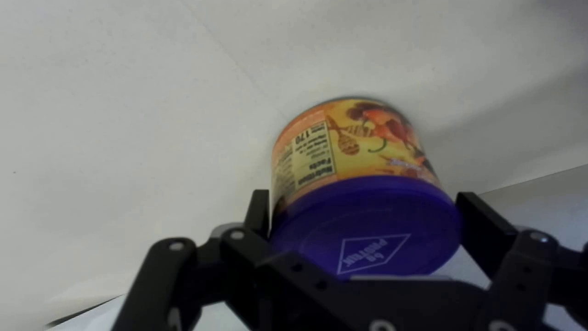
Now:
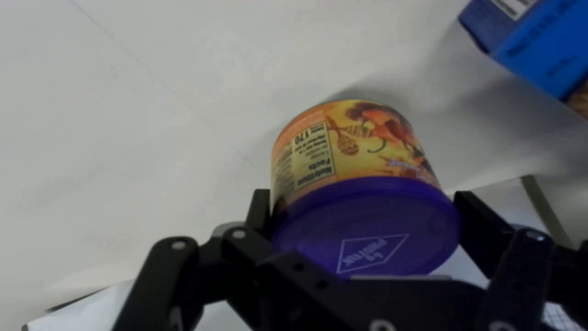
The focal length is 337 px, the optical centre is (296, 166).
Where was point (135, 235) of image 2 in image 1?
[149, 232]
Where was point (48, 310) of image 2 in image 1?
[51, 323]
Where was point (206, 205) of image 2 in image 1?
[236, 193]
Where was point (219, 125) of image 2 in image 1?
[259, 80]
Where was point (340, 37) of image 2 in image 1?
out of view
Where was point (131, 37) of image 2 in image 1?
out of view
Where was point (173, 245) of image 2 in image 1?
on the gripper
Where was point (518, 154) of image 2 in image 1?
out of view
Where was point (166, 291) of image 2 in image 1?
on the gripper
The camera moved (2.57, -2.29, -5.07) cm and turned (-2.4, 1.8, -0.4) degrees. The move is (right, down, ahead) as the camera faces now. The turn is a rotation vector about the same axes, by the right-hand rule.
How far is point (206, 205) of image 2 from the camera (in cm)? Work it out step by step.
Match in image 1: (236, 193)
Lens distortion: small
With the camera's turn undone = (236, 193) rotated by (2.4, -1.8, 0.4) degrees = (225, 178)
Disparity in y = 178 - 205 = -27 px
Pixels from centre = 178 - 166 = 12 px
Depth = (focal length * move down - pixels from centre * move ahead) / disparity = (337 * (-2.29) - 12 * (-5.07)) / (-27) = (-771.73 - (-60.84)) / (-27) = -710.89 / (-27) = 26.3 cm
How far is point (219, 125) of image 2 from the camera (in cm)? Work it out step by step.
Match in image 1: (259, 80)
Lens distortion: small
With the camera's turn undone = (259, 80) rotated by (2.4, -1.8, 0.4) degrees = (248, 64)
Disparity in y = 64 - 125 = -61 px
Pixels from centre = 64 - 166 = -102 px
Depth = (focal length * move down - pixels from centre * move ahead) / disparity = (337 * (-2.29) - (-102) * (-5.07)) / (-61) = (-771.73 - 517.14) / (-61) = -1288.87 / (-61) = 21.1 cm
